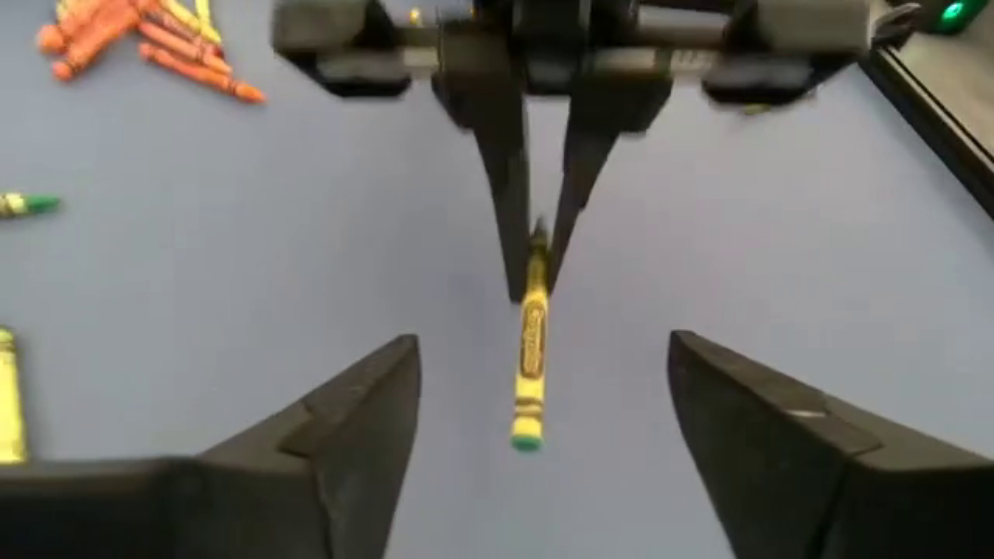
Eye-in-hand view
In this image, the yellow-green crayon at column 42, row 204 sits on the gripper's left.
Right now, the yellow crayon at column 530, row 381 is 4.6 cm from the gripper tips.
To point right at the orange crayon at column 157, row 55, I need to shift 23.1 cm left and 7.6 cm up.
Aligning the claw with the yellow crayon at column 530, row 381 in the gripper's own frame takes 0.1 cm left and 2.8 cm down.
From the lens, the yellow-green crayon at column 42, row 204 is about 24.9 cm away.
